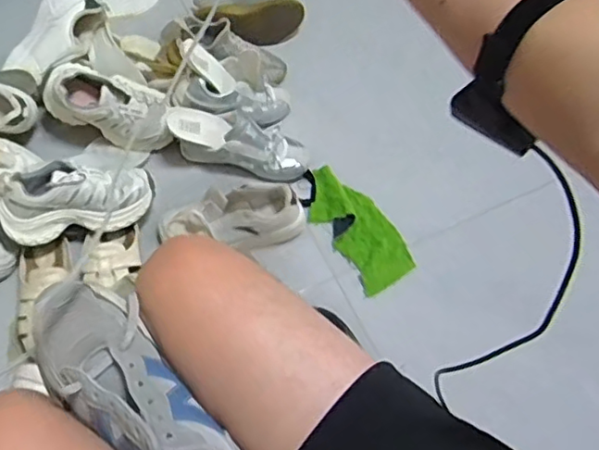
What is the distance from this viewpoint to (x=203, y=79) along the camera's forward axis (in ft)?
3.591

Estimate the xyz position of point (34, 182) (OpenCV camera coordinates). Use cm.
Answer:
(-45.2, -7.3, 99.9)

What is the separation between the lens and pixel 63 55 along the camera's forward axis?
112.5cm

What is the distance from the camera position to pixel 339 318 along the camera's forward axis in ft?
3.497

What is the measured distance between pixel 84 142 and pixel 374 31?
668 millimetres

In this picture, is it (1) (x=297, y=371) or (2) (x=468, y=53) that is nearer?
(2) (x=468, y=53)

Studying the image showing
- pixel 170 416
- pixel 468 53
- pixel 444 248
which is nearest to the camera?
pixel 468 53

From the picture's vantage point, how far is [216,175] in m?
1.161

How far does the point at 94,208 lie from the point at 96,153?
0.188 metres

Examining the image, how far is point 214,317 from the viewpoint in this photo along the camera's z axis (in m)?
0.546

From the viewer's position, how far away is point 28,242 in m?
0.987

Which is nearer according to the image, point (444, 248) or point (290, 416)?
point (290, 416)

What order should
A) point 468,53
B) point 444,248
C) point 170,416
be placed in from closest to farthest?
point 468,53
point 170,416
point 444,248

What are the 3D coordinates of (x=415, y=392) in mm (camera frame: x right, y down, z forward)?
(102, 147, 571)

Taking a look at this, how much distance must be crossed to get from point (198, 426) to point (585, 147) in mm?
362

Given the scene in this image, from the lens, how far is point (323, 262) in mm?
1116

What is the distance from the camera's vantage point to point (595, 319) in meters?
1.023

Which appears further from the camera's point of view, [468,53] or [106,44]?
[106,44]

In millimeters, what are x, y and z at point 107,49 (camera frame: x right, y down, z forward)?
(-395, -362, 1183)

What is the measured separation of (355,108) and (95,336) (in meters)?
1.007

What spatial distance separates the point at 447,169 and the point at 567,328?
0.444 meters

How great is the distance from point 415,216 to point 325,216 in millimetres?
397

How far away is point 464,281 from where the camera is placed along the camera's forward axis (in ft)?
3.667
